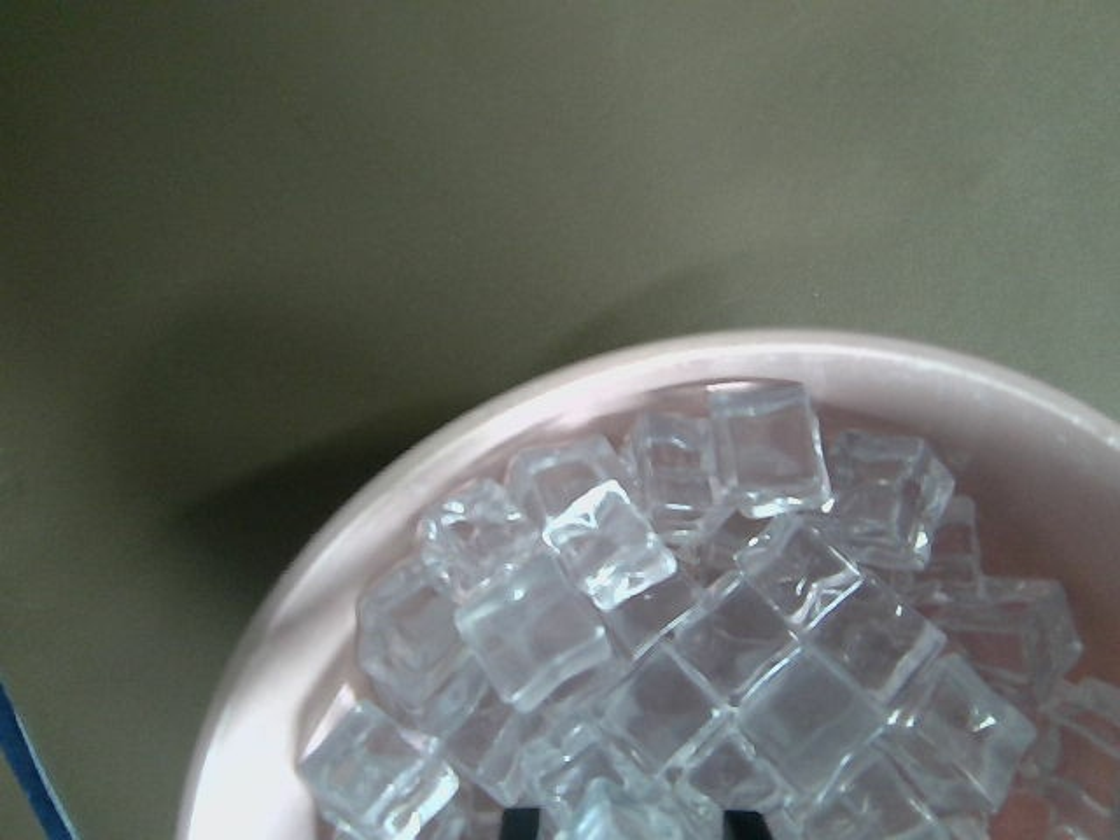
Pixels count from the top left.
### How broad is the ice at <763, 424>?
0.9 inches

